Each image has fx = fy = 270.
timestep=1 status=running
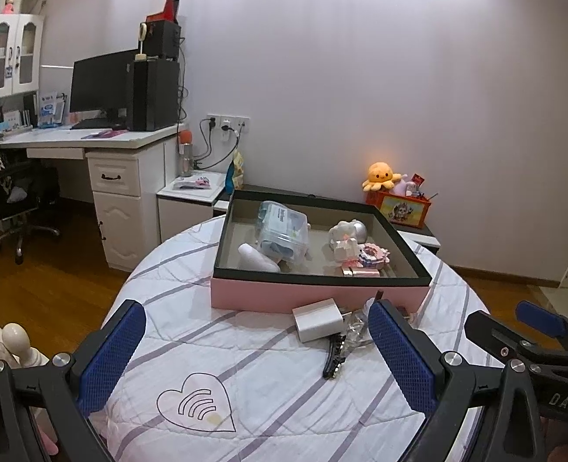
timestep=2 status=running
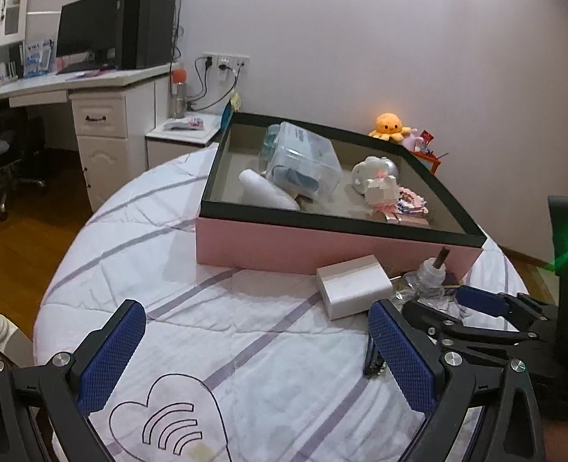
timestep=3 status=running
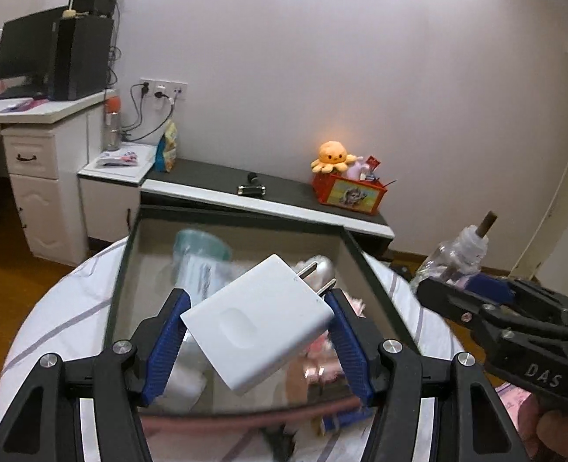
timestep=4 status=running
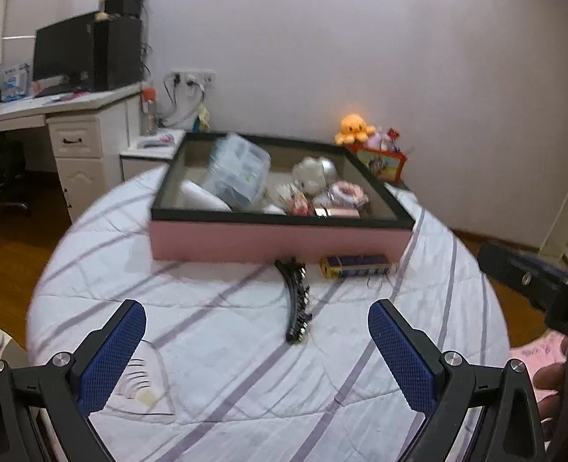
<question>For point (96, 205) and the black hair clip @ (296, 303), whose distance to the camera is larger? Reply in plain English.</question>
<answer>My answer is point (96, 205).</answer>
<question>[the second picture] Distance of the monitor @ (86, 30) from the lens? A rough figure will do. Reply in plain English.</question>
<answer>Maybe 0.8 m.</answer>
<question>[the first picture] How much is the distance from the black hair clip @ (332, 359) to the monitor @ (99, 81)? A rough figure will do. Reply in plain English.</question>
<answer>Roughly 1.7 m.</answer>
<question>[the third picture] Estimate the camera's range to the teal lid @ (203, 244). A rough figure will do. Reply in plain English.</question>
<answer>About 0.3 m.</answer>
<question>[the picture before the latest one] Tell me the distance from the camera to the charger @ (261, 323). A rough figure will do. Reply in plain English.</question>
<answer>I'd say 0.1 m.</answer>
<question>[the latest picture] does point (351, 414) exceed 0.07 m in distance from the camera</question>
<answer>Yes.</answer>
